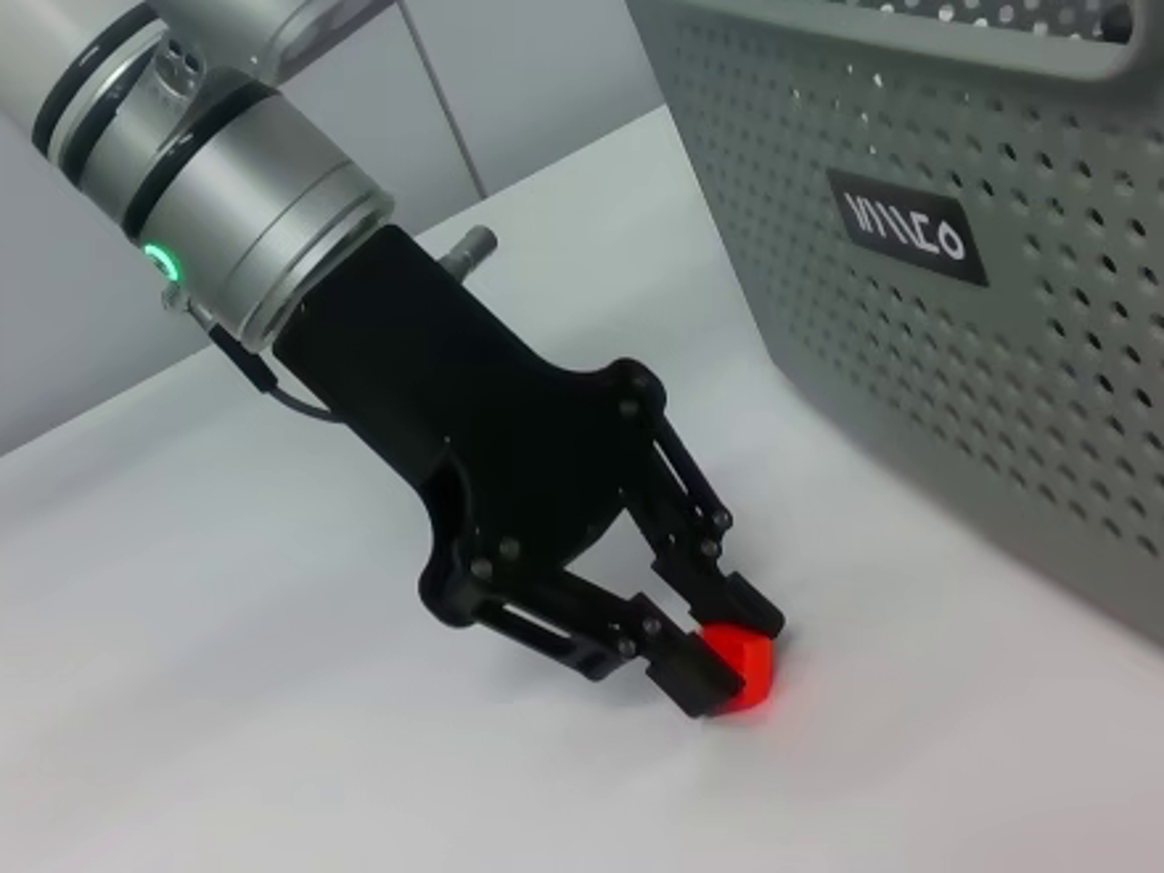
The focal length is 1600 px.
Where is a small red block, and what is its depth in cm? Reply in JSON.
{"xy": [742, 667], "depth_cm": 41.2}
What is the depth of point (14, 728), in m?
0.554
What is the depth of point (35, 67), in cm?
42.9
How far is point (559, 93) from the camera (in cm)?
86.0
